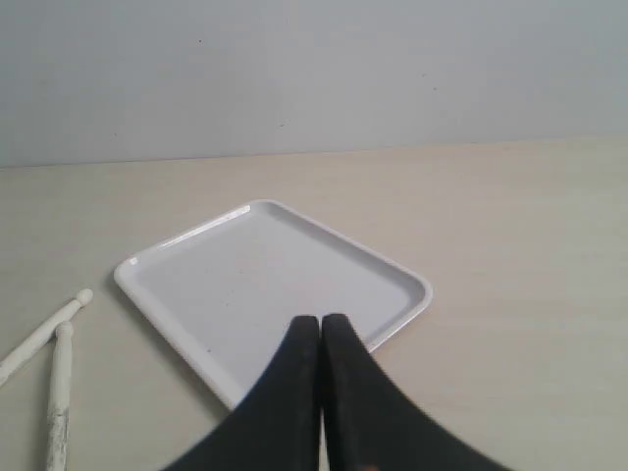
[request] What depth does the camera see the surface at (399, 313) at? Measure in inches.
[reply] 15.9 inches.
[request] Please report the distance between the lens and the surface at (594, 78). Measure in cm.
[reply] 63.5 centimetres.
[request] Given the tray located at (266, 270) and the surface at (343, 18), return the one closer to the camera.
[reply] The tray located at (266, 270).
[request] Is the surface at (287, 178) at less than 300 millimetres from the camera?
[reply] Nope.
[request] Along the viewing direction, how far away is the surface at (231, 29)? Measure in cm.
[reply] 62.0 centimetres.
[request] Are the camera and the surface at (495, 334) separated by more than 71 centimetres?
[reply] Nope.
